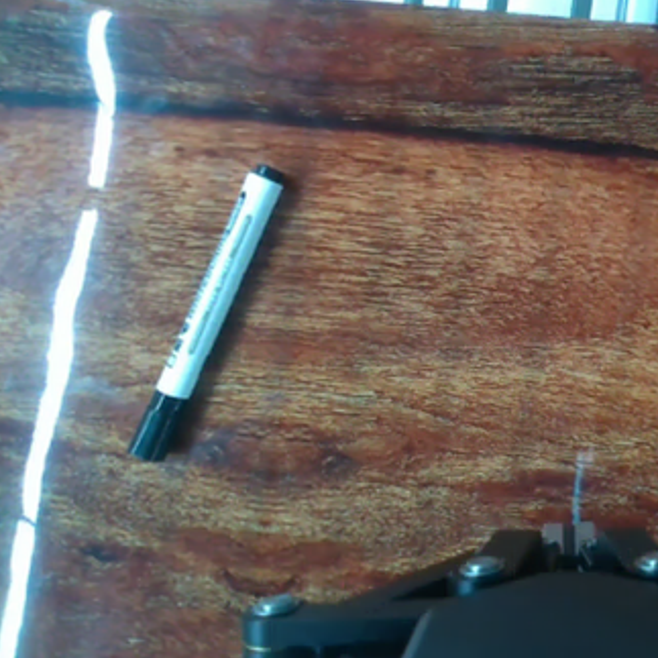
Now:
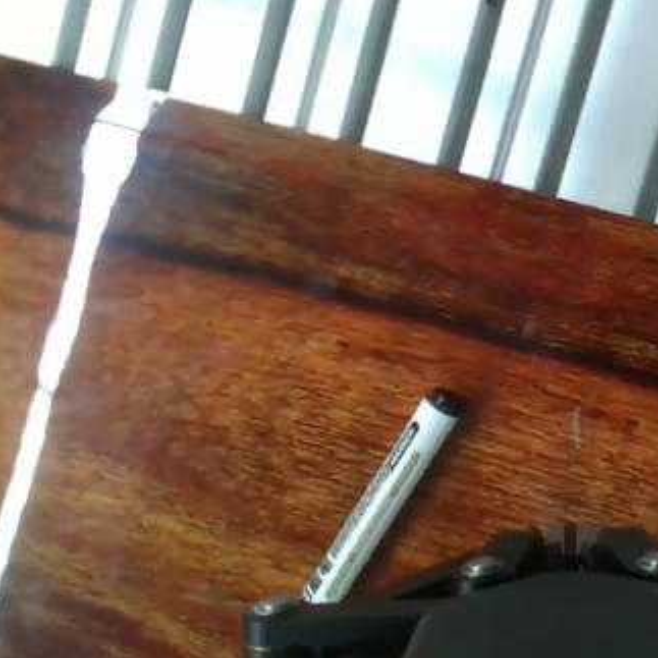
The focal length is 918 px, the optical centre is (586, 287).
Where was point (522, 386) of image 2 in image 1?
[334, 157]
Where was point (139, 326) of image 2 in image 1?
[7, 165]
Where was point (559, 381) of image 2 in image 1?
[364, 148]
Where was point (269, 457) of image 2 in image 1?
[130, 256]
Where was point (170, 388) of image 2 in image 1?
[39, 212]
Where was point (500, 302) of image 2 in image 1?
[305, 91]
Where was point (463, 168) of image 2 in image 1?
out of view
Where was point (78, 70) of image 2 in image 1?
out of view
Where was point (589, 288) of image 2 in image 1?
[377, 66]
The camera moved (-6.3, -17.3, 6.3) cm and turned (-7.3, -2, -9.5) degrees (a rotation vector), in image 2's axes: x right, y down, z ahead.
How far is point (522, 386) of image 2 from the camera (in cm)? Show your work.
In image 1: (334, 157)
Lens distortion: small
With the camera's turn undone = (334, 157) rotated by (7.3, 2, 9.5) degrees = (396, -2)
Disparity in y = -2 − 386 = -388 px
Pixels from centre = -2 − 287 = -289 px
Depth = (focal length × move down − pixels from centre × move ahead) / disparity = (918 × (-17.3) − (-289) × 6.3) / (-388) = (-15881.4 − (-1820.7)) / (-388) = -14060.7 / (-388) = 36.2 cm
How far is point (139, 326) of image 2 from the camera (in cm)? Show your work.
In image 1: (7, 165)
Lens distortion: small
With the camera's turn undone = (7, 165) rotated by (7.3, 2, 9.5) degrees = (71, -46)
Disparity in y = -46 − 326 = -372 px
Pixels from centre = -46 − 287 = -333 px
Depth = (focal length × move down − pixels from centre × move ahead) / disparity = (918 × (-17.3) − (-333) × 6.3) / (-372) = (-15881.4 − (-2097.9)) / (-372) = -13783.5 / (-372) = 37.1 cm
